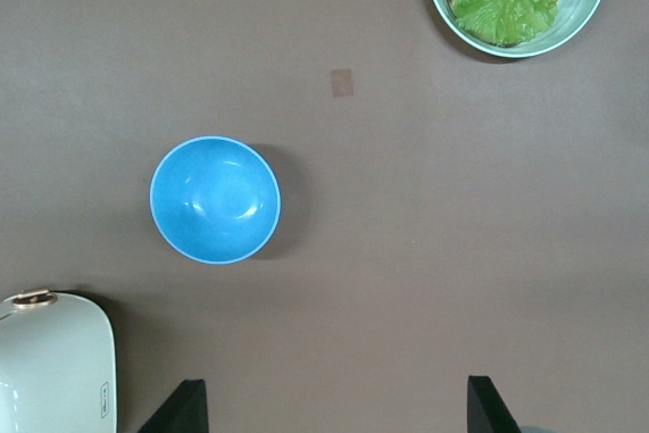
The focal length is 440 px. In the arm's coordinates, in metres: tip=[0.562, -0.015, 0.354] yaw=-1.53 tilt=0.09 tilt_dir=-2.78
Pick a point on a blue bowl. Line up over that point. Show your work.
Blue bowl: at (216, 192)
Going straight down, the gripper lands at: (349, 219)
Gap right in the picture ≈ -0.152 m
Gap up in the picture ≈ 0.036 m
Picture right, in the arm's axes = (cos(yaw), sin(yaw)) = (cos(-1.53), sin(-1.53)) = (0.041, -0.999)
Picture up, in the arm's axes = (-sin(yaw), cos(yaw)) = (0.999, 0.041)
Move = gap right * picture right + gap up * picture up = -0.152 * (0.041, -0.999) + 0.036 * (0.999, 0.041) = (0.030, 0.153) m
New position = tip + move = (0.562, -0.015) + (0.030, 0.153) = (0.592, 0.138) m
Distance to move = sqrt(0.030^2 + 0.153^2) = 0.156 m
Lined up before the move (within 0.02 m)? 0.156 >= 0.02, so no
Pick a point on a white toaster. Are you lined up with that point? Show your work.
White toaster: at (57, 336)
Going straight down, the gripper lands at: (349, 219)
Gap right in the picture ≈ -0.295 m
Gap up in the picture ≈ -0.096 m
Picture right, in the arm's axes = (cos(yaw), sin(yaw)) = (cos(-1.53), sin(-1.53)) = (0.041, -0.999)
Picture up, in the arm's axes = (-sin(yaw), cos(yaw)) = (0.999, 0.041)
Move = gap right * picture right + gap up * picture up = -0.295 * (0.041, -0.999) + (-0.096) * (0.999, 0.041) = (-0.108, 0.291) m
New position = tip + move = (0.562, -0.015) + (-0.108, 0.291) = (0.454, 0.276) m
Distance to move = sqrt((-0.108)^2 + 0.291^2) = 0.310 m
Lined up (within 0.02 m)? 0.310 >= 0.02, so no
